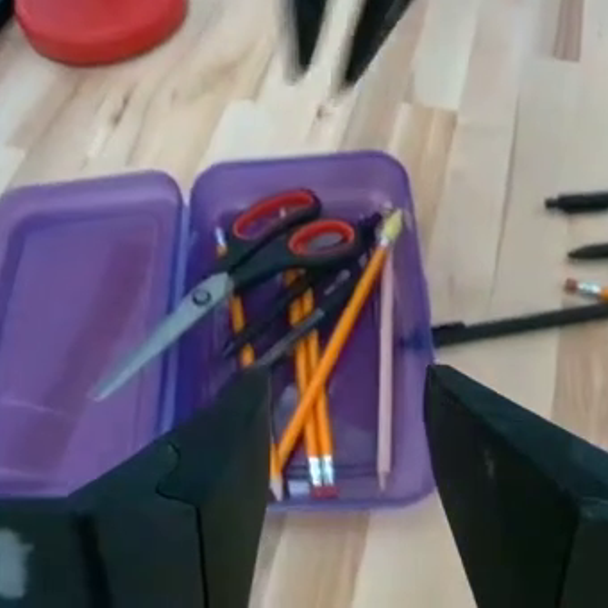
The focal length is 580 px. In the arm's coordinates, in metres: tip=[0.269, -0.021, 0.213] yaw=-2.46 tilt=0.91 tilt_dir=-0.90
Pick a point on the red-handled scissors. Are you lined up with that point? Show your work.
Red-handled scissors: at (263, 254)
Going straight down, the gripper lands at: (316, 557)
Error right in the picture ≈ -0.031 m
Error up in the picture ≈ 0.170 m
Picture right, in the arm's axes = (cos(yaw), sin(yaw)) = (cos(-2.46), sin(-2.46)) = (-0.777, -0.630)
Picture up, in the arm's axes = (-sin(yaw), cos(yaw)) = (0.630, -0.777)
Move = error right × picture right + error up × picture up = -0.031 × (-0.777, -0.630) + 0.170 × (0.630, -0.777) = (0.131, -0.113) m
Target = tip + move = (0.269, -0.021) + (0.131, -0.113) = (0.400, -0.134) m
Distance to move = √(0.131² + (-0.113)²) = 0.173 m
Lined up (within 0.02 m)? 0.173 ≥ 0.02, so no
